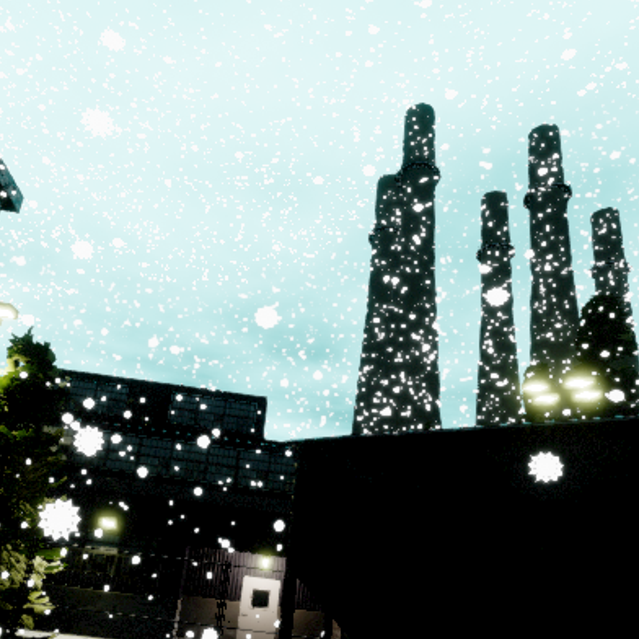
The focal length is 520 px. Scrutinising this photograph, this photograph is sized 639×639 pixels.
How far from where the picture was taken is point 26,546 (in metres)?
13.5

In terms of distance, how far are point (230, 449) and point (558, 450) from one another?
58.6ft

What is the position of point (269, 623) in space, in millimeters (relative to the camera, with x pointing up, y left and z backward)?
(-12106, 1999, -19266)

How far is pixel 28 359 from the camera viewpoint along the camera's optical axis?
16545 millimetres

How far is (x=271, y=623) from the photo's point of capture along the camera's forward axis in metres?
19.3

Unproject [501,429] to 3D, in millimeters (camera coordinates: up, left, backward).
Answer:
(-786, -1232, -3684)

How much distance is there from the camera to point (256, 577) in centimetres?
1989

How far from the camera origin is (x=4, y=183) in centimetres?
1886

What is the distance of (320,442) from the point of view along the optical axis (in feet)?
15.0

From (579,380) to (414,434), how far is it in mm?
15205

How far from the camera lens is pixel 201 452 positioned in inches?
778

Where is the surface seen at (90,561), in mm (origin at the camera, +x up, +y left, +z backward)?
(-8885, 8403, -17374)

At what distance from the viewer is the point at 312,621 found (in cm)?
1954

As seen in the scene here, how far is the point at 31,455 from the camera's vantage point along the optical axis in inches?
571

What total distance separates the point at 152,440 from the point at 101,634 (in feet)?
23.2
